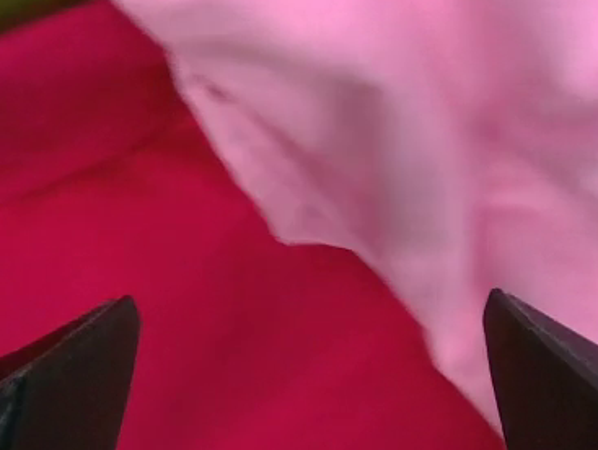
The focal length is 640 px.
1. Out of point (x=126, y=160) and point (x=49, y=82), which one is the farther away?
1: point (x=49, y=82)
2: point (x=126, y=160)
2
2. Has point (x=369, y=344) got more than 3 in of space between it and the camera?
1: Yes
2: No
1
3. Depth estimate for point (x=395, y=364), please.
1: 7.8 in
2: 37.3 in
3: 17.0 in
1
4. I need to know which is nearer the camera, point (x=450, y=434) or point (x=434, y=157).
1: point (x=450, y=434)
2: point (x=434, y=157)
2
